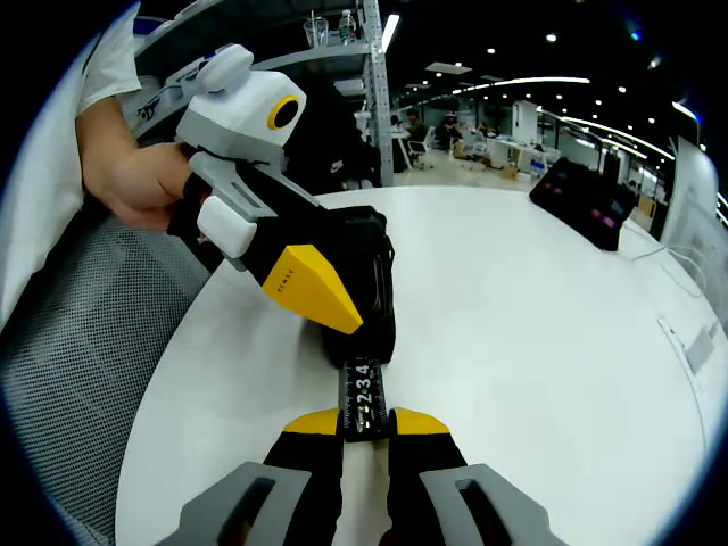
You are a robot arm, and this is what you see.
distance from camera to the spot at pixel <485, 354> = 6.0 in
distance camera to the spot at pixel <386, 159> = 35.4 in
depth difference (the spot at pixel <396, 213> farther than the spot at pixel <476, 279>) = 6.0 in
